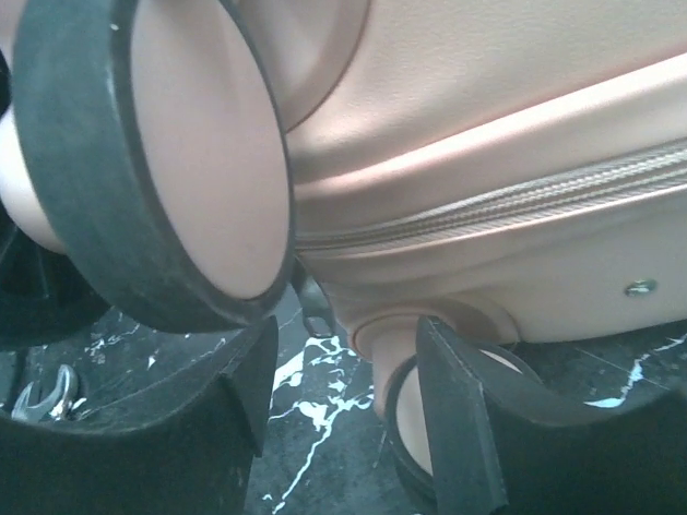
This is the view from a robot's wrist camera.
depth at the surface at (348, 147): 114 mm
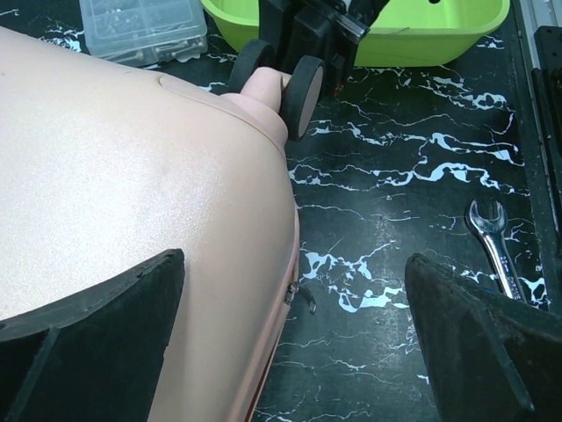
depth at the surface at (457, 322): 98 mm
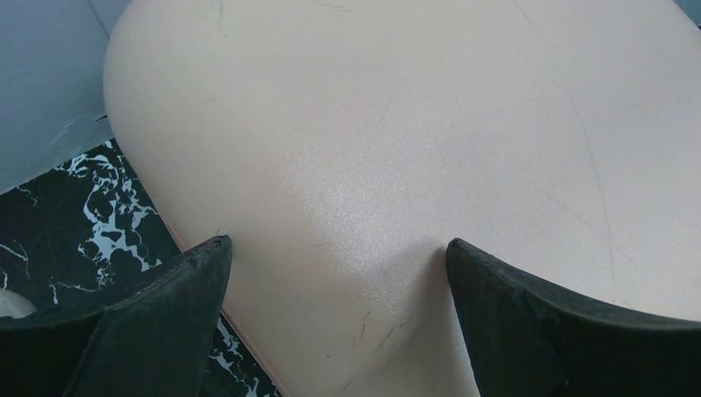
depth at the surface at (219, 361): 322 mm
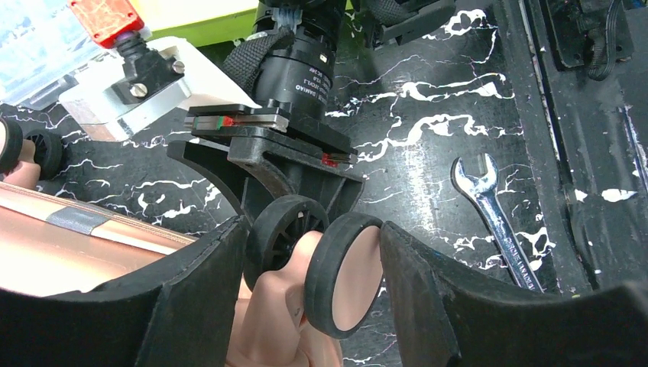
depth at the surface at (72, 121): 360 mm
